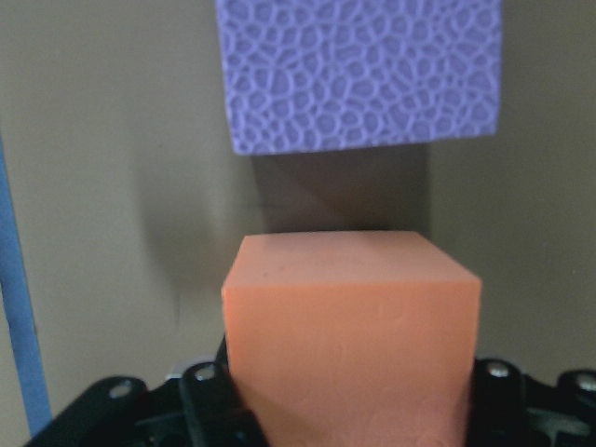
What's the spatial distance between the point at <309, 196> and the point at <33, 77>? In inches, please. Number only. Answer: 4.0
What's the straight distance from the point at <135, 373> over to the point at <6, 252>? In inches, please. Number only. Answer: 2.6
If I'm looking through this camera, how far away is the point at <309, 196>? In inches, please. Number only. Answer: 6.4
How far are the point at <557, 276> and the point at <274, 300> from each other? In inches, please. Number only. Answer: 5.2
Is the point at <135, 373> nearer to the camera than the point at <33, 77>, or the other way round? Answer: point at <33, 77>
